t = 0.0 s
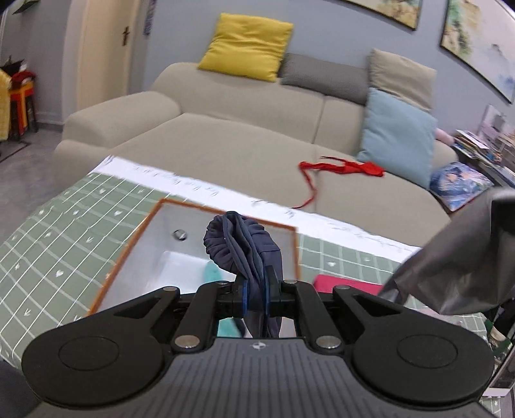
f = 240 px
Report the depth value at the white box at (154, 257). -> ~35.5 centimetres
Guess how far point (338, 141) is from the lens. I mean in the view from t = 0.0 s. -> ~112.9 centimetres
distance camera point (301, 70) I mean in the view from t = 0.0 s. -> ~107.2 centimetres
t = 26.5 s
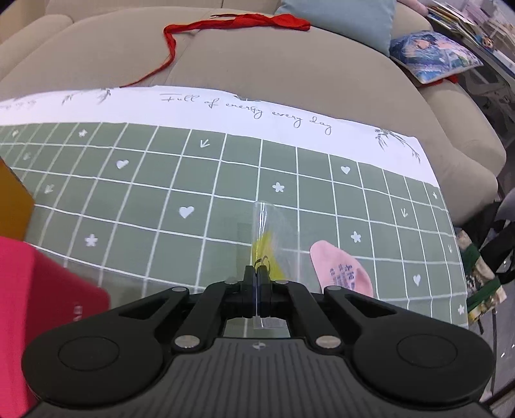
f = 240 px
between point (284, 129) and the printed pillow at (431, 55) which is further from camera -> The printed pillow at (431, 55)
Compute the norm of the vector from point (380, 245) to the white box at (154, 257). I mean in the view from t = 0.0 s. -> ~52.1 centimetres
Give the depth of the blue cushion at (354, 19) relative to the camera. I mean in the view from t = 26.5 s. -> ~56.3 centimetres
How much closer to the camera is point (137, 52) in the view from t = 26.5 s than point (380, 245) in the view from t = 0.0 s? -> 17.6 centimetres
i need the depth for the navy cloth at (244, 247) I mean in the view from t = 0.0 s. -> ~12.8 centimetres
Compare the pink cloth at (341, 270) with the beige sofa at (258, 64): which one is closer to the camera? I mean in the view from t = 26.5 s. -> The pink cloth
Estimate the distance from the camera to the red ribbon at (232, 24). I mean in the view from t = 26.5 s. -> ~44.7 centimetres
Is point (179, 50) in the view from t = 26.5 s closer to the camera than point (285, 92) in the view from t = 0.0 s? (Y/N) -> Y
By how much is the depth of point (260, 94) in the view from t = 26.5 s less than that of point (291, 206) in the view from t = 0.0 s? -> 27.3 centimetres
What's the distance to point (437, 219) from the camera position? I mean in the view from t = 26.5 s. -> ~30.0 centimetres
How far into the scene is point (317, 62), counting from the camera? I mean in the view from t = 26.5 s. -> ~44.6 centimetres
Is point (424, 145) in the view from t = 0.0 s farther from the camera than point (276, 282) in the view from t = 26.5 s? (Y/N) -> Y
